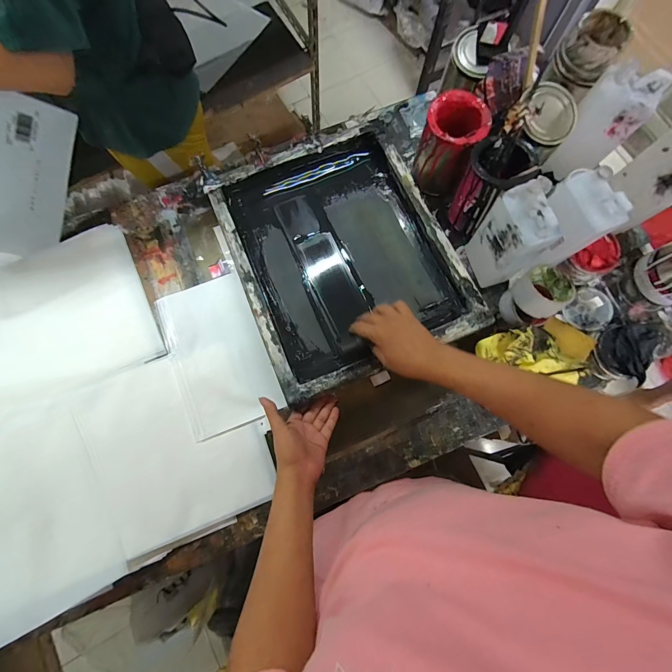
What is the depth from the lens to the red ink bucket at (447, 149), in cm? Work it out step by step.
Edges: (478, 97), (420, 191)
Actual size parallel to the image plane ≈ 21.3 cm
Size in pixels = √((478 - 420)² + (191 - 97)²) = 110 px
Focal length ≈ 330 px
Depth = focal length · actual size / size in pixels = 330 · 21.3 / 110 = 63.9 cm
